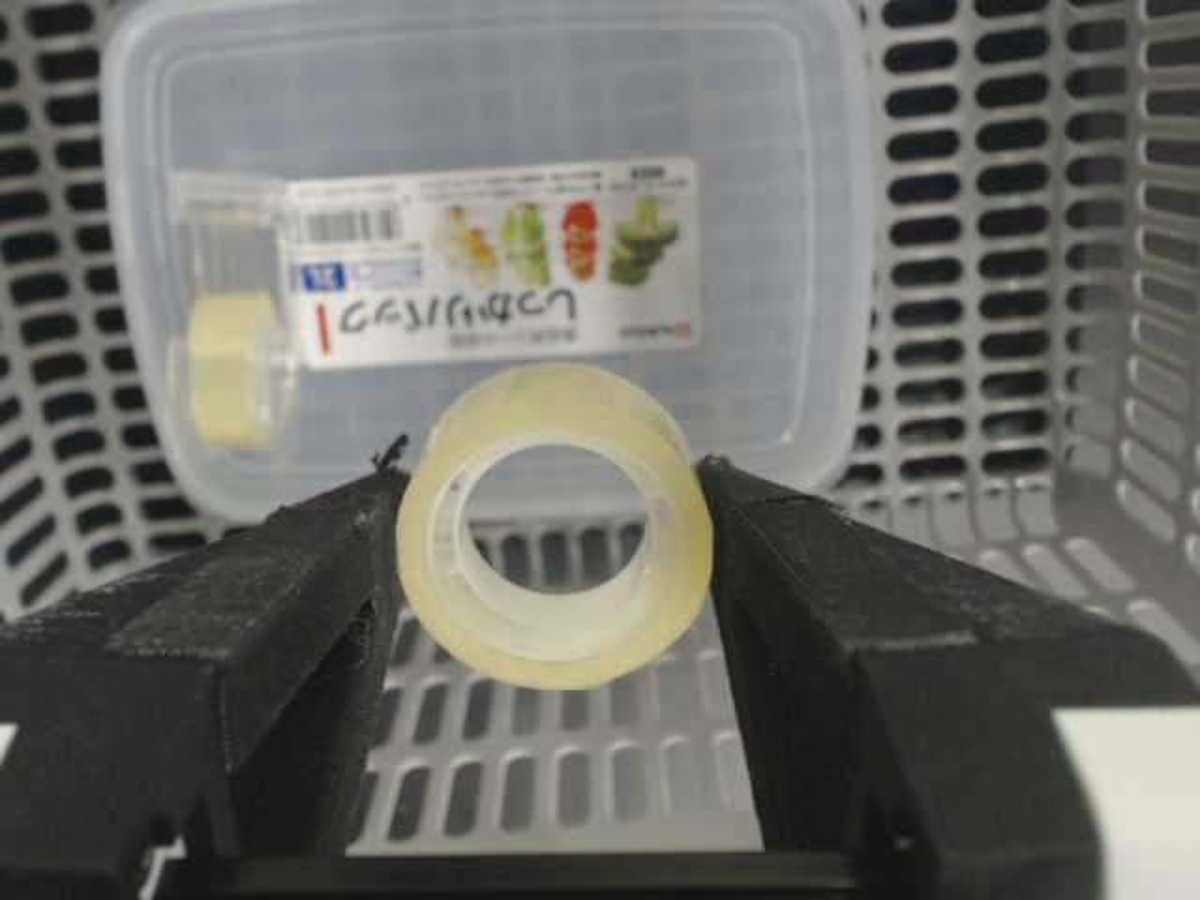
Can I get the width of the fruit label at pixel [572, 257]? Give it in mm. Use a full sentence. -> The real-world width of the fruit label at pixel [572, 257] is close to 53 millimetres.
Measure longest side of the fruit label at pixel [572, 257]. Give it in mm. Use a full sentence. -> At full length, the fruit label at pixel [572, 257] measures close to 116 millimetres.
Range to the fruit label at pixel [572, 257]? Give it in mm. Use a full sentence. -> From where the picture was taken, the fruit label at pixel [572, 257] is about 336 millimetres away.
